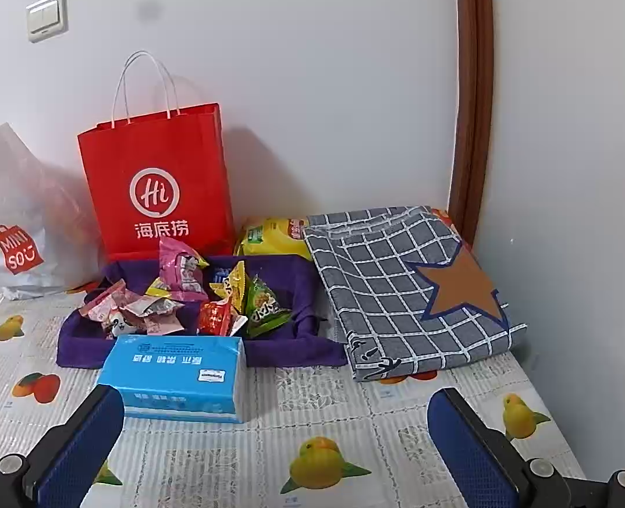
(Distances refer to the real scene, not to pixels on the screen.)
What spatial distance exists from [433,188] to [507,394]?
47.2 cm

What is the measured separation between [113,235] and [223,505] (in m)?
0.474

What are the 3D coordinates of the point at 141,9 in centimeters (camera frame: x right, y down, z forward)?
(-28.5, -44.7, 47.3)

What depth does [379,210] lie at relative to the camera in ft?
2.159

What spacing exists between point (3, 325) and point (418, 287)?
2.325 ft

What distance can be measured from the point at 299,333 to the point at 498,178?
489 millimetres

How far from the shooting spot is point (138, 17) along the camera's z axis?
47.9cm

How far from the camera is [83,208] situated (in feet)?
2.037

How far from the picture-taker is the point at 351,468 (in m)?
0.301

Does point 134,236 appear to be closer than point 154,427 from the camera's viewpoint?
No

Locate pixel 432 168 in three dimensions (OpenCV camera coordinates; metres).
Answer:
(0.254, -0.182, 0.711)

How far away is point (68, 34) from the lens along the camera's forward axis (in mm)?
458

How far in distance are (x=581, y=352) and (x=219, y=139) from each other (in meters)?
0.631

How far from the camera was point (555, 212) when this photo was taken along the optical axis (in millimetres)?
471

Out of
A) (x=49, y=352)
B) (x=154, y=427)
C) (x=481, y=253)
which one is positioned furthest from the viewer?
(x=481, y=253)

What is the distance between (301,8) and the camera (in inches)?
20.79

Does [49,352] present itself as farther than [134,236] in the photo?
No

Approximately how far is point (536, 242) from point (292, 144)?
470mm

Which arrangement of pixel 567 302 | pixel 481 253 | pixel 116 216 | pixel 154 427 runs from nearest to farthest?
pixel 154 427
pixel 567 302
pixel 116 216
pixel 481 253

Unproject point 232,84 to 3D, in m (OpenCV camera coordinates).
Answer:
(-0.134, -0.306, 0.577)

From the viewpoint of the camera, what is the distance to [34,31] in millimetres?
428

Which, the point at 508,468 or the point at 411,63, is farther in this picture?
the point at 411,63

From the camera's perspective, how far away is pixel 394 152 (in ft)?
2.244
